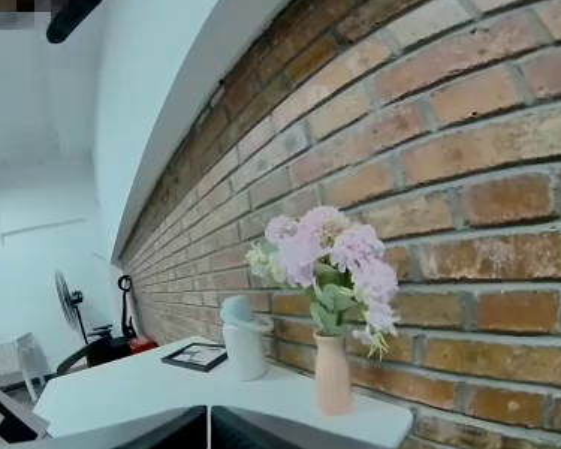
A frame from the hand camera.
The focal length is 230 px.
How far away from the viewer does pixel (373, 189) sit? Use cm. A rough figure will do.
I'd say 34 cm.
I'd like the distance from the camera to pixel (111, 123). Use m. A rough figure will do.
Pixel (111, 123) sits about 1.11 m away.
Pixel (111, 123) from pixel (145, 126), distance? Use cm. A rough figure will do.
Looks like 83 cm.
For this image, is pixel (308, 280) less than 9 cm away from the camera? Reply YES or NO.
NO
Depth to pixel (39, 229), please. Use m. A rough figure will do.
1.93 m or so.
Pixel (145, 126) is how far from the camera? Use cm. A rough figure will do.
It's roughly 61 cm from the lens.
